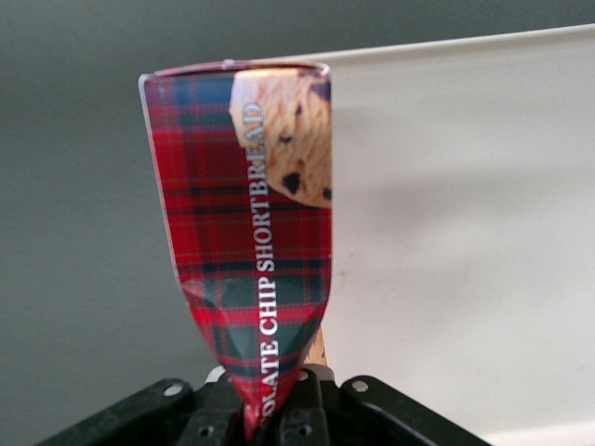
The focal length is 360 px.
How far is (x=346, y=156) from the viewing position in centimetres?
22.6

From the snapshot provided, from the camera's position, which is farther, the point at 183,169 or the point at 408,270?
the point at 408,270

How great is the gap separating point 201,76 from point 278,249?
4.6 centimetres

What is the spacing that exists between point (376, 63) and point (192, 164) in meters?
0.17

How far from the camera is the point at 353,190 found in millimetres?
230

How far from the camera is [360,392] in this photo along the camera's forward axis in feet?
0.34

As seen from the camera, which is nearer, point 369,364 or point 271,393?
point 271,393

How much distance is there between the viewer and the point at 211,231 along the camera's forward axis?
94mm

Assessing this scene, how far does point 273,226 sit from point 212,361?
0.18 m

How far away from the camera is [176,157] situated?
9.0 centimetres

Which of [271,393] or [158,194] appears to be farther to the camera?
[158,194]

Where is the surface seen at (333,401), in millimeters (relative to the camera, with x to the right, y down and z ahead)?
(10, 53, 109)

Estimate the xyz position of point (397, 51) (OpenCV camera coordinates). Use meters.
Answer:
(0.059, -0.106, 0.216)

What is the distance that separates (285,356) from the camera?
3.79 inches

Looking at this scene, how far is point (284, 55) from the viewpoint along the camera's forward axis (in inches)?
8.51

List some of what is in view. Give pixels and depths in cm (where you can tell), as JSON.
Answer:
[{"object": "box", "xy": [256, 224], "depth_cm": 9.3}, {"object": "tray", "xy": [464, 233]}]

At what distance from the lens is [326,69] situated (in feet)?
0.28
